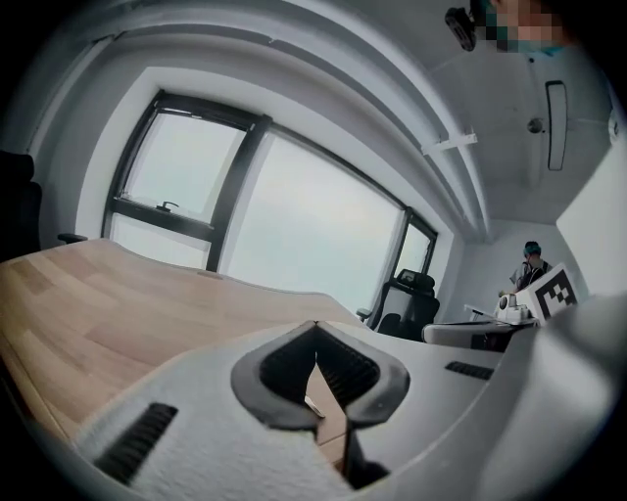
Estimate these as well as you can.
Which is farther out, the point at x=377, y=223 or the point at x=306, y=284?
Looks like the point at x=377, y=223.
Not the pixel distance, the real one: how far is the point at x=361, y=188 from the point at x=306, y=284?
It's about 1.04 metres.
Along the viewing direction, how far away is the point at x=418, y=199?
Maybe 1.27 metres.
Not the pixel distance, the real one: how far is the point at x=341, y=153 from the point at x=214, y=279?
approx 1.24 metres
From the camera, how far is the point at x=355, y=238?
The camera is 1.37 metres from the point at x=355, y=238.
